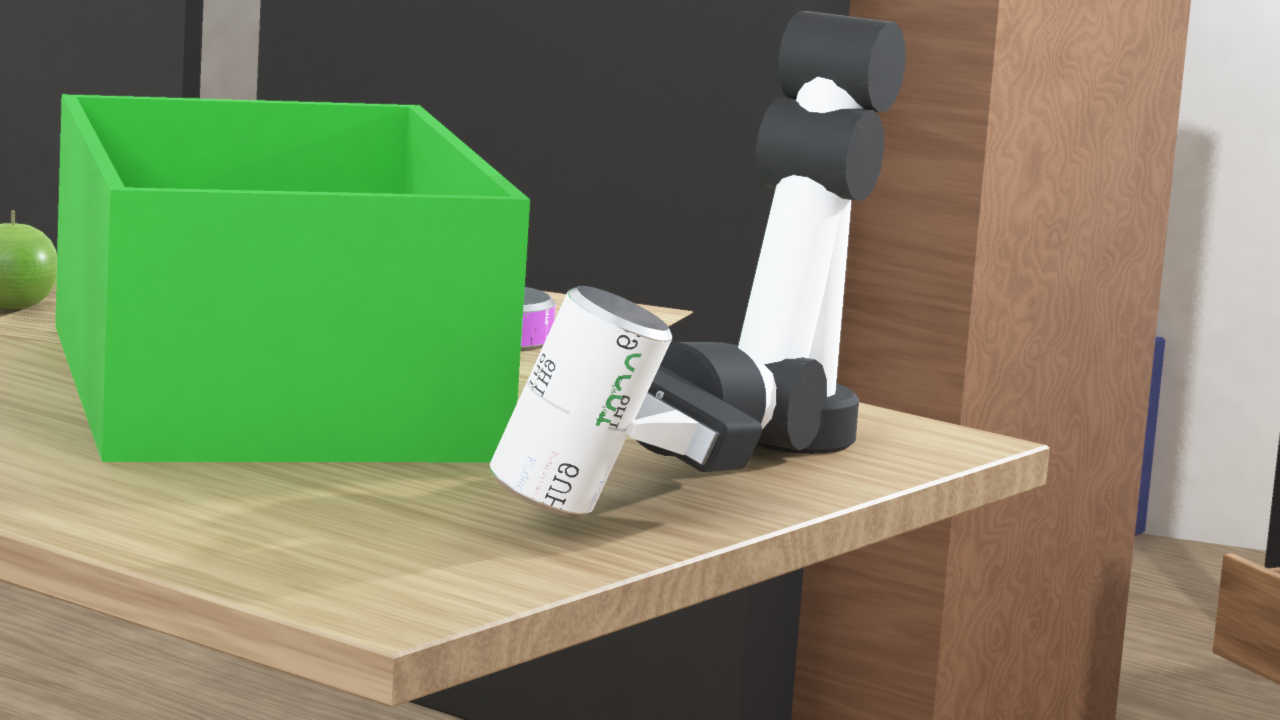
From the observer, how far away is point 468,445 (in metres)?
2.040

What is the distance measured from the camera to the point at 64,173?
227.5 cm

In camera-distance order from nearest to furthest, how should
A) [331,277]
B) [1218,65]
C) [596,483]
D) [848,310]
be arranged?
[596,483] → [331,277] → [848,310] → [1218,65]

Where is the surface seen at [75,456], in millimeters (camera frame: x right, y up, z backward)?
(-350, -60, -1994)

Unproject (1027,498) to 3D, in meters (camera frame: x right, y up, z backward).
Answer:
(0.420, -0.150, -3.491)

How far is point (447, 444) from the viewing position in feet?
6.680

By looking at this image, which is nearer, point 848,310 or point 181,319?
point 181,319

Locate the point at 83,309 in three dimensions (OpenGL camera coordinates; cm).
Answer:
(-36.6, 3.3, -211.7)

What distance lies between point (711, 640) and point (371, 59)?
0.760m

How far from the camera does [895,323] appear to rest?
11.058 ft

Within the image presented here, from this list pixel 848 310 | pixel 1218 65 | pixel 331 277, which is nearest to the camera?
pixel 331 277

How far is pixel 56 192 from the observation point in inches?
171.19

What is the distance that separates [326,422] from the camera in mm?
2013

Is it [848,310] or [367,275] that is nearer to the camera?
[367,275]

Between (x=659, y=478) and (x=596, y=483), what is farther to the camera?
(x=659, y=478)

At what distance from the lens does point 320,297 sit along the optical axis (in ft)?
6.541

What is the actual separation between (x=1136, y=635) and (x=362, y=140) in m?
2.064

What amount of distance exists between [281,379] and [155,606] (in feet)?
0.906

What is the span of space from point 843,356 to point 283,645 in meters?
1.768

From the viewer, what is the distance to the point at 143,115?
2312mm

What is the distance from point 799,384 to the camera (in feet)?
6.821

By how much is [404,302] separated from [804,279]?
0.882ft

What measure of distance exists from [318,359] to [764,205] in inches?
53.79
